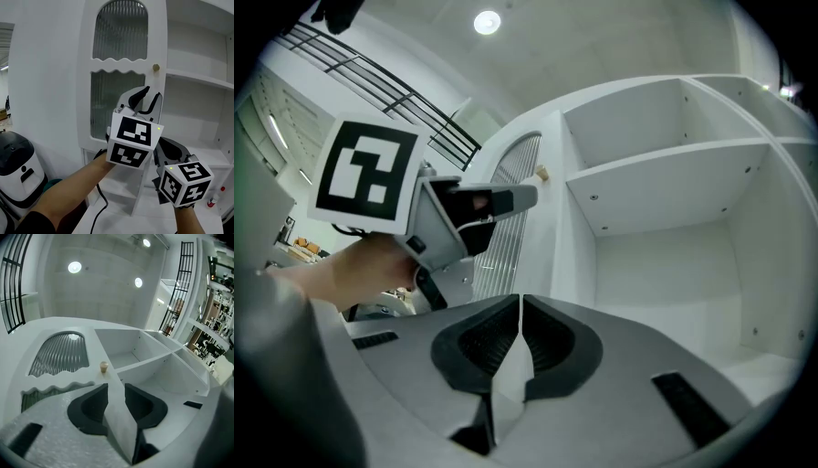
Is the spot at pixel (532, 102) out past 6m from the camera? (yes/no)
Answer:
No.
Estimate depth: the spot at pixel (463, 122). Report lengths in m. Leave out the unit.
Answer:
2.72
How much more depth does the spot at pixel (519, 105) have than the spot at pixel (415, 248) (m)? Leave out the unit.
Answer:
3.07
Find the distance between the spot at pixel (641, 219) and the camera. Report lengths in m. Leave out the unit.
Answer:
0.26
